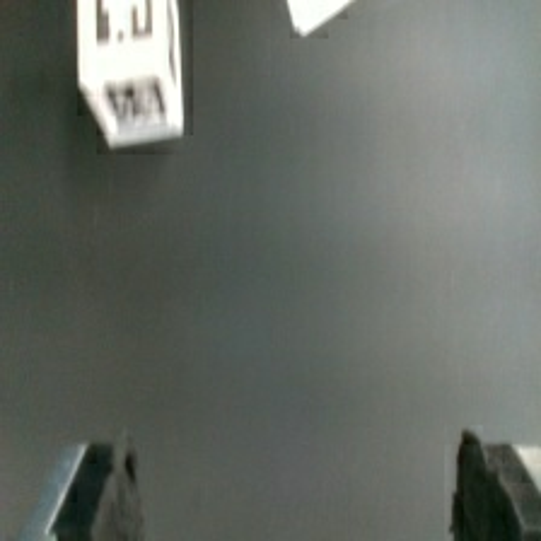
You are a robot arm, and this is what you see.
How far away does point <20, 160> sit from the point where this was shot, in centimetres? approximately 15.9 cm
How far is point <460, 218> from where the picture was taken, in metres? approximately 0.166 m
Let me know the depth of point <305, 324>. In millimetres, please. approximately 157 mm
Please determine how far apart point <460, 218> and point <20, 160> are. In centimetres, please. approximately 18.6 cm
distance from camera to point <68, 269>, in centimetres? approximately 15.5 cm
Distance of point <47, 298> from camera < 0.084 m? nope
